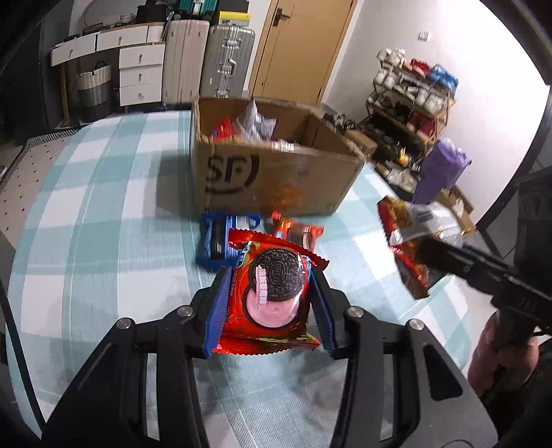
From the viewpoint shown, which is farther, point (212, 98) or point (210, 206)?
point (212, 98)

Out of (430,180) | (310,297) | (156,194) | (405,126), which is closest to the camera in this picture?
(310,297)

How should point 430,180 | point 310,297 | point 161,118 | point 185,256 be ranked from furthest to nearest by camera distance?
point 430,180
point 161,118
point 185,256
point 310,297

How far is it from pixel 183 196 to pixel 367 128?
1737mm

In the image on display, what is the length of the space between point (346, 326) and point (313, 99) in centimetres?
272.0

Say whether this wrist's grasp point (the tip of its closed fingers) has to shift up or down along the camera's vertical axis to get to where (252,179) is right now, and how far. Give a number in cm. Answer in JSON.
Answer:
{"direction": "up", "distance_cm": 7.3}

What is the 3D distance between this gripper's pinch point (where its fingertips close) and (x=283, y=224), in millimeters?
113

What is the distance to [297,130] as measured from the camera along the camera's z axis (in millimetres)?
351

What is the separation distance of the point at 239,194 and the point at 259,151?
2.18 inches

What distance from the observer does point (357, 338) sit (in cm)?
6.5

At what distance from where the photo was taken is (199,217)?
9.81 inches

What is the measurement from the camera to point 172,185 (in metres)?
0.276

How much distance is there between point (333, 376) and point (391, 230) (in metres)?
0.150

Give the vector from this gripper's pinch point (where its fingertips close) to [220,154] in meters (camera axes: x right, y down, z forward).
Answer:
(-0.046, -0.091, 0.056)

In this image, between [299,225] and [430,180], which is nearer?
[299,225]

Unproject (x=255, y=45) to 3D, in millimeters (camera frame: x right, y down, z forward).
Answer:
(-145, -1671, 1580)

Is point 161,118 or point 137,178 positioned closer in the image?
point 137,178

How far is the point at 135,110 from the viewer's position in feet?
4.194

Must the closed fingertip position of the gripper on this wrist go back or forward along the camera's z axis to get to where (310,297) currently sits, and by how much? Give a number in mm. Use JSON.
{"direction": "back", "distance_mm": 21}

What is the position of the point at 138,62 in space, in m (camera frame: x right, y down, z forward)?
(-0.932, -1.085, 0.984)

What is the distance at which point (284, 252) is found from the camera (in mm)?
121

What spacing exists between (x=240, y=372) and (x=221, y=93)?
173.0 centimetres

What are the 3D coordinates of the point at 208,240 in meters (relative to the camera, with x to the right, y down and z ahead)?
(-0.062, 0.024, 0.206)

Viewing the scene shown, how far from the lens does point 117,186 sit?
0.247 m

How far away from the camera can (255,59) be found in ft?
5.610

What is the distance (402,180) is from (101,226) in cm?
128.4

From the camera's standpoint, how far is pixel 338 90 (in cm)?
211.5
